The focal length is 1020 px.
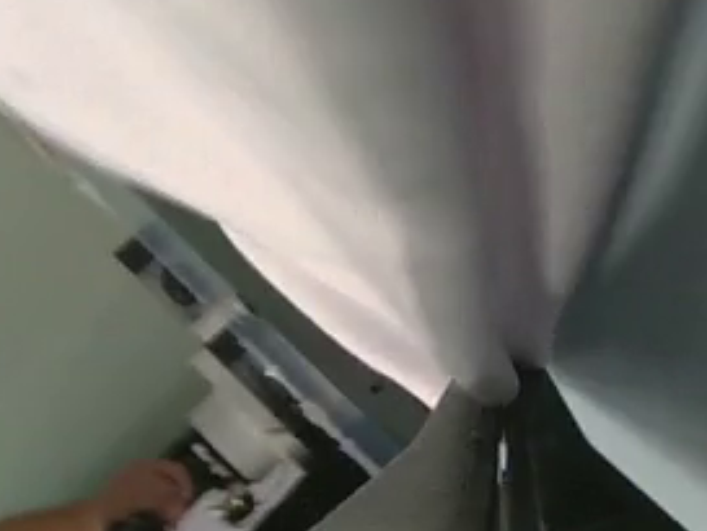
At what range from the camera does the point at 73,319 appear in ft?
6.151

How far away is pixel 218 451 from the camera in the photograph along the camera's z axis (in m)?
1.163

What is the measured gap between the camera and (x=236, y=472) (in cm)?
116.9

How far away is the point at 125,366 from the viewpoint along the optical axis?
6.352ft
